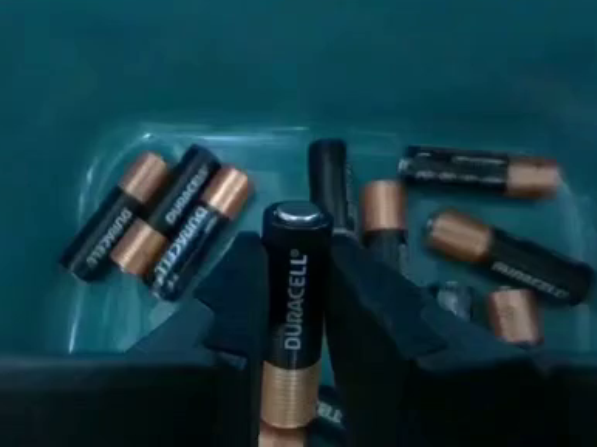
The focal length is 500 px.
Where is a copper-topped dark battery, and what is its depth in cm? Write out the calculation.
Position in the image: (84, 260)
Endpoints: (74, 274), (159, 156)
Size in pixels = √((159 − 74)² + (274 − 156)²) = 145 px
True size ≈ 4.8 cm
Distance = focal length × true size ÷ size in pixels = 500 × 4.8 ÷ 145 = 16.6 cm
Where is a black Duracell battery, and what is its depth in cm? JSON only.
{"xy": [297, 225], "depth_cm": 9.4}
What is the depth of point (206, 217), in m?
0.166
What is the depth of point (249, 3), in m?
0.134
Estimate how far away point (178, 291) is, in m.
0.164
